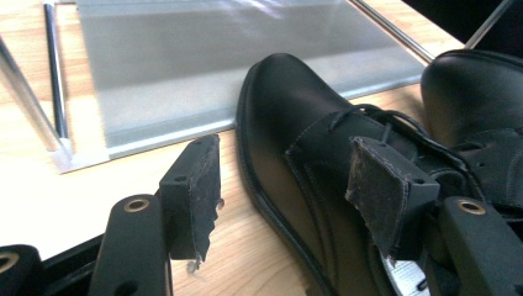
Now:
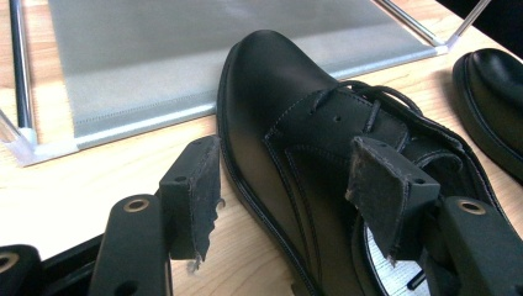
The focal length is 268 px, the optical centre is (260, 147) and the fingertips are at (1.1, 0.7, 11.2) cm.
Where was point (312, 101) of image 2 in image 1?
[330, 122]
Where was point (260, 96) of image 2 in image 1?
[279, 115]
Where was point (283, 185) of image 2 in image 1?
[302, 197]
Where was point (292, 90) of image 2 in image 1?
[310, 111]
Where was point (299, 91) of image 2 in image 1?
[316, 112]
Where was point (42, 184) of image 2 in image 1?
[77, 190]
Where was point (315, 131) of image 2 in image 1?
[332, 148]
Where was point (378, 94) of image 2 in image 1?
[389, 117]
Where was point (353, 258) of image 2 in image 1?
[369, 262]
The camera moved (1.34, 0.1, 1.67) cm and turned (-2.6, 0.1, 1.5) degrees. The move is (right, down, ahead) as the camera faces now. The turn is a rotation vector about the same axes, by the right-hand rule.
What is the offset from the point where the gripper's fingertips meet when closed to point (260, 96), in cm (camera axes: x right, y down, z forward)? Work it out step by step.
Match in image 1: (279, 115)
Lens distortion: small
Without the rotation = (279, 115) rotated by (2.6, -0.1, -1.5) degrees = (278, 102)
Disparity in x = 278 - 260 = 18 px
Pixels from centre = 278 - 260 = 18 px
Depth = (focal length · move right - pixels from centre · move ahead) / disparity = (268 · 1.34 - 18 · 1.67) / 18 = (359.12 - 30.06) / 18 = 329.06 / 18 = 18.3 cm
Right of the camera = (x - centre x) · depth / focal length = (260 - 260) · 18.3 / 268 = 0.0 cm
Down from the camera = (y - centre y) · depth / focal length = (96 - 147) · 18.3 / 268 = -3.5 cm
Offset = (right, down, depth) - fingertips = (0.0, -3.5, 18.3) - (1.1, 0.7, 11.2) = (-1.1, -4.2, 7.1) cm
Between the fingers? no
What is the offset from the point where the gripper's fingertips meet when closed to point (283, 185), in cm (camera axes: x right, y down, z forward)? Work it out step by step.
Match in image 1: (302, 197)
Lens distortion: small
Without the rotation = (302, 197) rotated by (2.6, -0.1, -1.5) degrees = (302, 183)
Disparity in x = 302 - 283 = 19 px
Pixels from centre = 302 - 260 = 42 px
Depth = (focal length · move right - pixels from centre · move ahead) / disparity = (268 · 1.34 - 42 · 1.67) / 19 = (359.12 - 70.14) / 19 = 288.98 / 19 = 15.2 cm
Right of the camera = (x - centre x) · depth / focal length = (283 - 260) · 15.2 / 268 = 1.3 cm
Down from the camera = (y - centre y) · depth / focal length = (185 - 147) · 15.2 / 268 = 2.2 cm
Offset = (right, down, depth) - fingertips = (1.3, 2.2, 15.2) - (1.1, 0.7, 11.2) = (0.2, 1.5, 4.0) cm
Between the fingers? no
